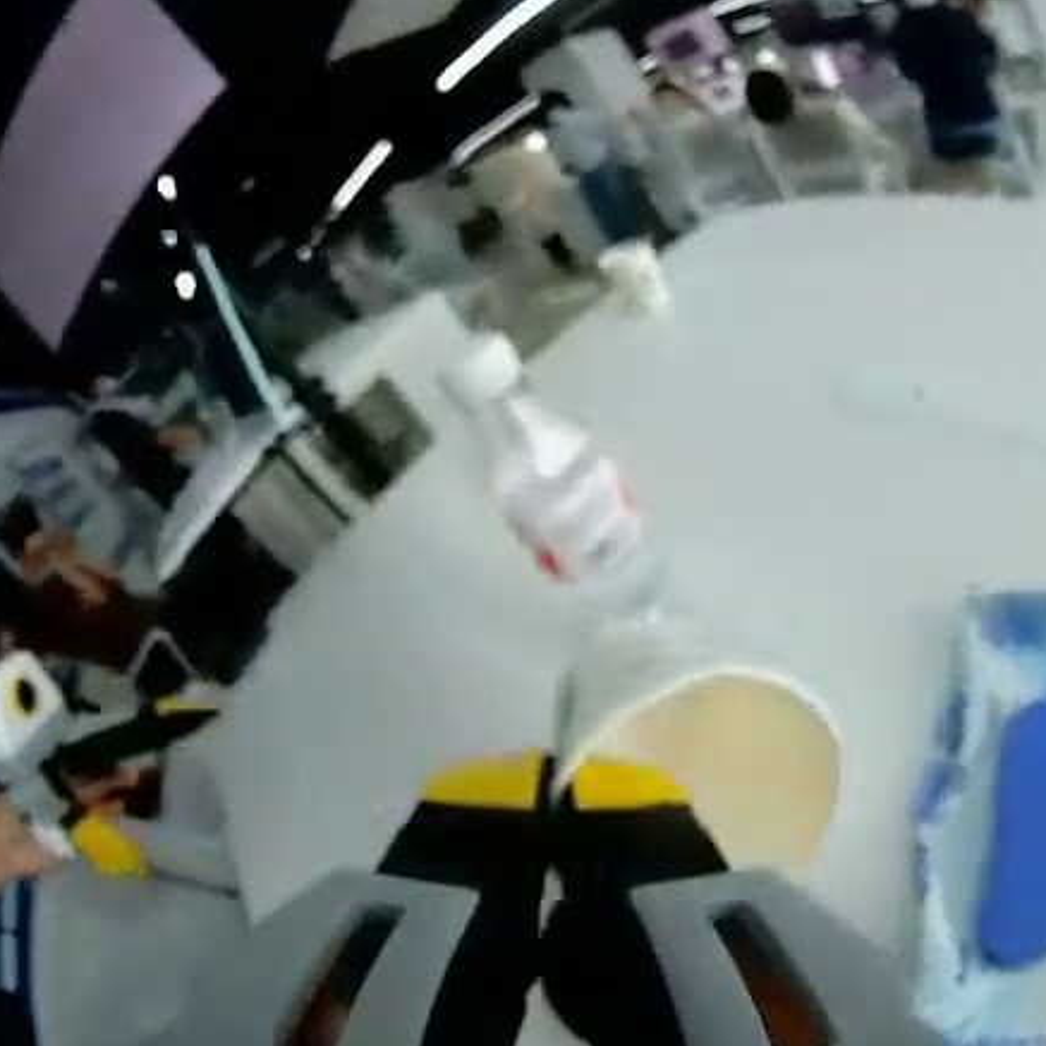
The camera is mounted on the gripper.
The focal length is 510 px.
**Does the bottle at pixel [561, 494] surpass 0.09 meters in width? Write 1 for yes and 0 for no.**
0

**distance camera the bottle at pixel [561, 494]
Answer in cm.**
20.8

